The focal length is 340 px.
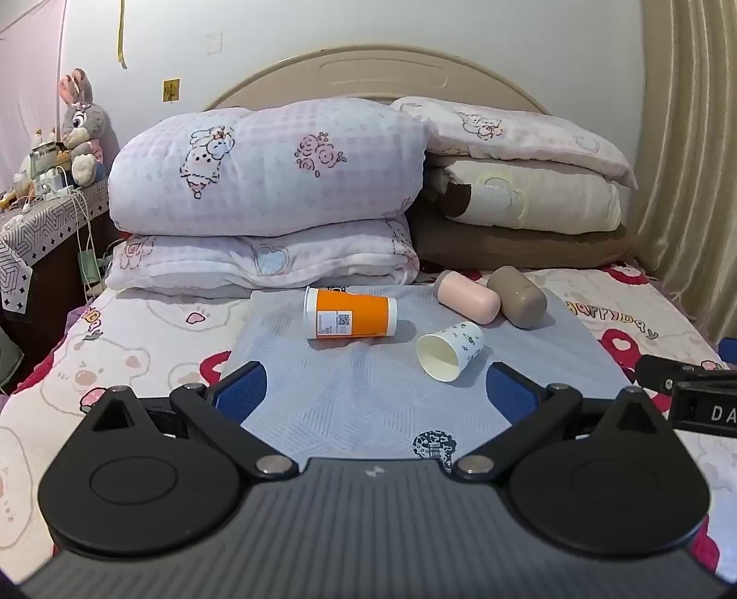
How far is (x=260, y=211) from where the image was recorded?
55.1 cm

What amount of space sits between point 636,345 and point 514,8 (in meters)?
1.108

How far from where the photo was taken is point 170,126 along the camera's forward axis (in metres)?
0.557

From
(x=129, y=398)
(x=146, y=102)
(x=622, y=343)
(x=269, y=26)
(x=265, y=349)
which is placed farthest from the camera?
(x=146, y=102)

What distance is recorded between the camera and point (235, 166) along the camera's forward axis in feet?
1.701

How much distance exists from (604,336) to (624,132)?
1.034 meters

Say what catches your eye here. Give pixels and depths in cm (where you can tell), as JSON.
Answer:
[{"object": "pink cup", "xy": [466, 295], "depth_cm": 55.1}, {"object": "orange paper cup", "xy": [349, 311], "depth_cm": 48.1}, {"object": "brown cup", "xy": [518, 297], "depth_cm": 51.9}, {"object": "grey cloth", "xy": [368, 397], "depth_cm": 41.1}, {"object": "small white floral cup", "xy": [452, 349], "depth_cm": 41.6}, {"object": "curtain", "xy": [690, 161]}]

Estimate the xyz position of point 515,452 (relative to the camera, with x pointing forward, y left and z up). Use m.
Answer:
(0.063, -0.031, -0.036)

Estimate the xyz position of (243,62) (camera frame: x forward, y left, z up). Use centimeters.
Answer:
(92.0, 43.1, 74.9)

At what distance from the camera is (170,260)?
0.555m

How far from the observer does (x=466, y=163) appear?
66.6cm

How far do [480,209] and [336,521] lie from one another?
2.277 feet

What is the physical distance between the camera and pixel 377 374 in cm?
45.3

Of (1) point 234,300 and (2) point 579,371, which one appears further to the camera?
(1) point 234,300

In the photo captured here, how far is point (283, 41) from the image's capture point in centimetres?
89.2

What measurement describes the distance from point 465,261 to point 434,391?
36.7cm

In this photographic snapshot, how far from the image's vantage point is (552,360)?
1.531ft

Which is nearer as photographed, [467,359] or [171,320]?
[467,359]
